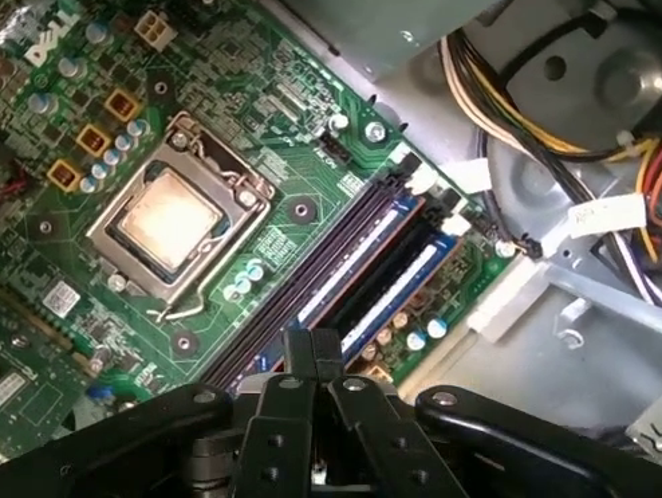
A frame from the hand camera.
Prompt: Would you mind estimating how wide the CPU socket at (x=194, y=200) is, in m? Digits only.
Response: 0.066

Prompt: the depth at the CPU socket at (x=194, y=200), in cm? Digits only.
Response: 21.3

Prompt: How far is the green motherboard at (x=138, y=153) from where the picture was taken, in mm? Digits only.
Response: 213

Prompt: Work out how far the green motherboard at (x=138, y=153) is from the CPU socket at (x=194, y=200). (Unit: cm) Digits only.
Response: 3.0

